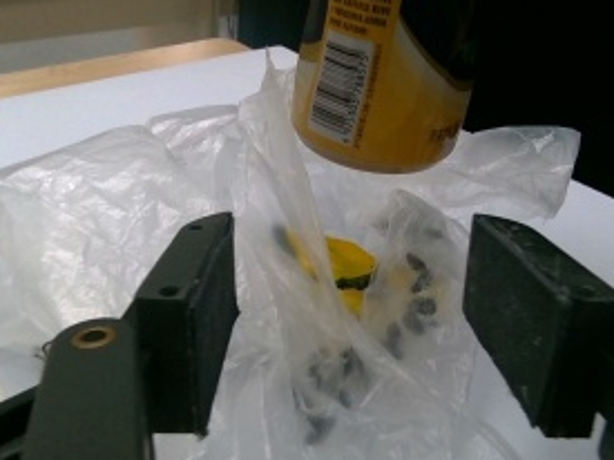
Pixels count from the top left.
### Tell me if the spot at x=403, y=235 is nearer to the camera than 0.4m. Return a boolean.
True

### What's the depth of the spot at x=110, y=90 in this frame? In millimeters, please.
406mm.

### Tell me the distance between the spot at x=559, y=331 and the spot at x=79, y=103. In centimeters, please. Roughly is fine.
Just about 39cm.

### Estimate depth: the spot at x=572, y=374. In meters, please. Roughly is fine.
Roughly 0.08m.

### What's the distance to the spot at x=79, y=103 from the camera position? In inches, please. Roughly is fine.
Its depth is about 15in.

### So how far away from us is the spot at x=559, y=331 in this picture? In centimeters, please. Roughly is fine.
I'd say 8cm.

